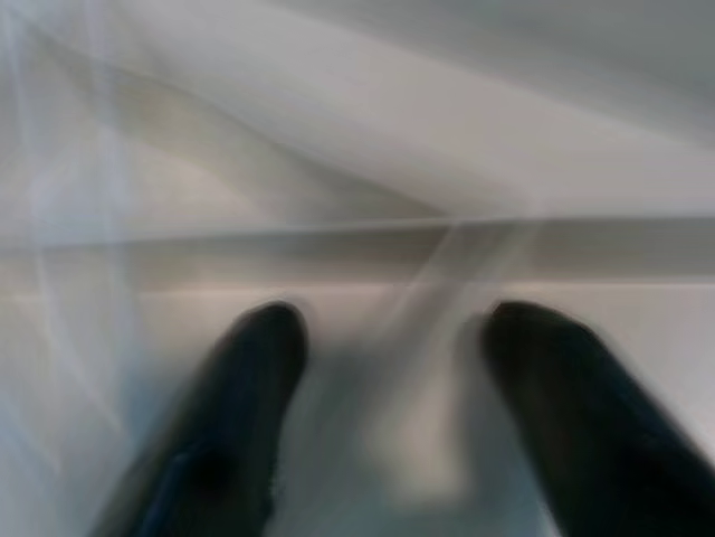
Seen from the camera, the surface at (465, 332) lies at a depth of ten centimetres.
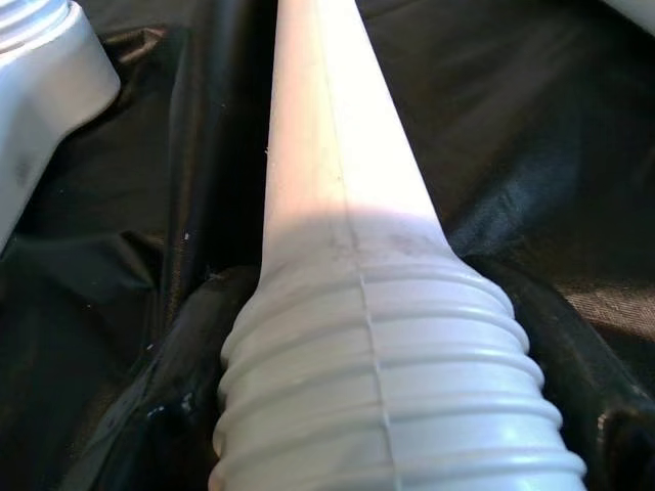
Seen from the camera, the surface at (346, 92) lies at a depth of ten centimetres.
